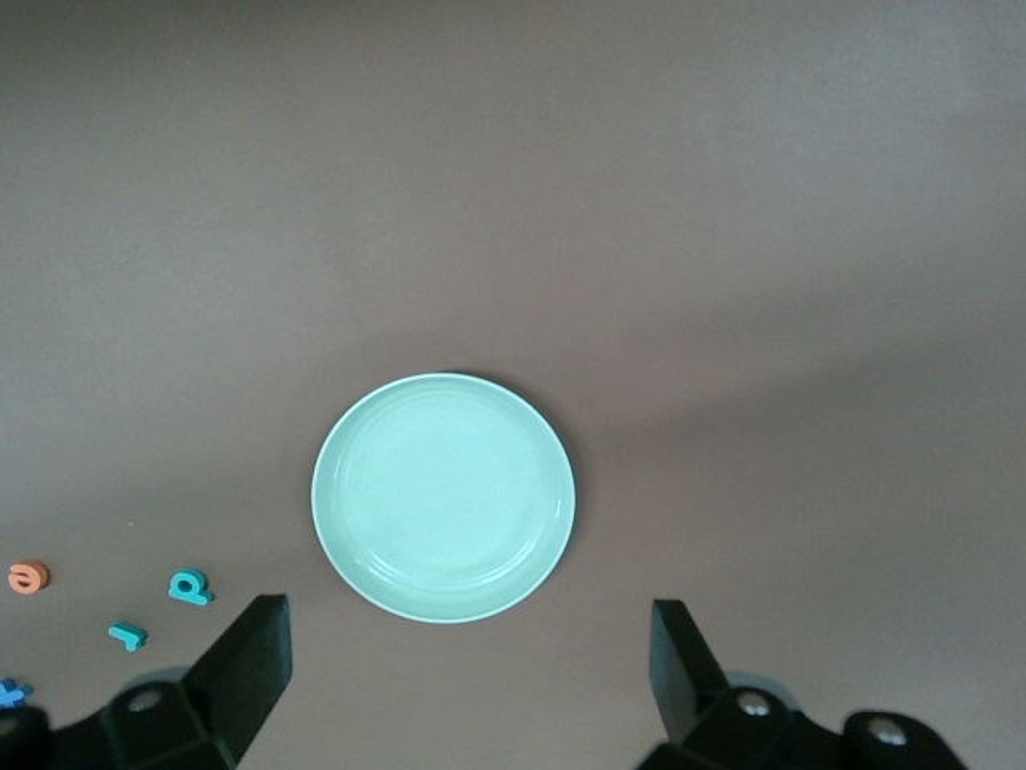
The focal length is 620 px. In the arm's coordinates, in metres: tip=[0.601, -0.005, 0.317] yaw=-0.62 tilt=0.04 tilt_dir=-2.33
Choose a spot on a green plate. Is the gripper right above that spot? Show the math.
Green plate: pixel (441, 498)
Where the gripper would land: (500, 403)
Error right in the picture ~ -0.048 m
Error up in the picture ~ -0.076 m
Picture right, in the arm's axes = (cos(yaw), sin(yaw)) = (cos(-0.62), sin(-0.62)) = (0.814, -0.581)
Picture up, in the arm's axes = (-sin(yaw), cos(yaw)) = (0.581, 0.814)
Move = error right * picture right + error up * picture up = -0.048 * (0.814, -0.581) + (-0.076) * (0.581, 0.814) = (-0.083, -0.034) m
Target = tip + move = (0.601, -0.005) + (-0.083, -0.034) = (0.518, -0.039) m
Distance to move = sqrt((-0.083)**2 + (-0.034)**2) = 0.090 m
Lined up (within 0.02 m)? 0.090 >= 0.02, so no
